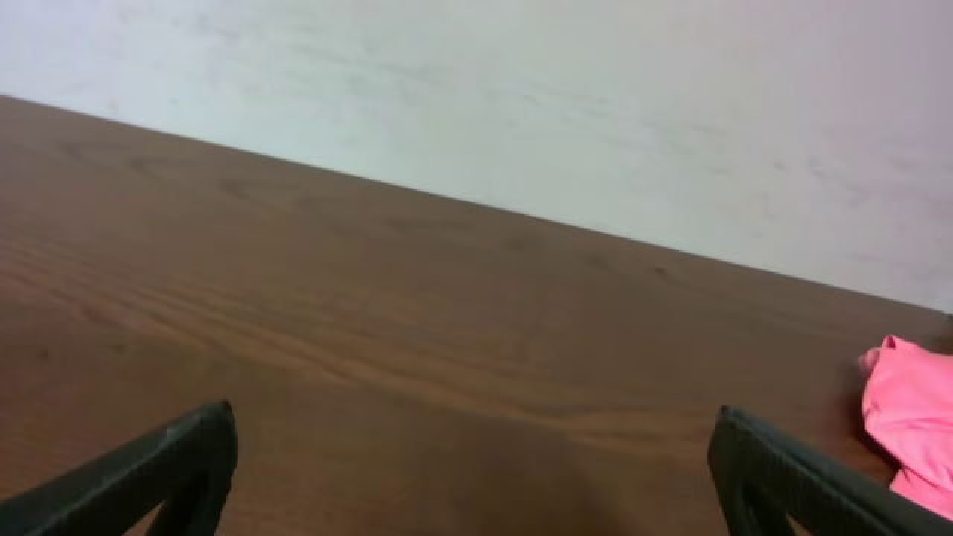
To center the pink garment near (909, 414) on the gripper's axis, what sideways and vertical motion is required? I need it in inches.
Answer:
Right by 12.7 inches, down by 7.0 inches
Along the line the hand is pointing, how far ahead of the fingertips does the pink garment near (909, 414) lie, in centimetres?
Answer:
20.9 centimetres
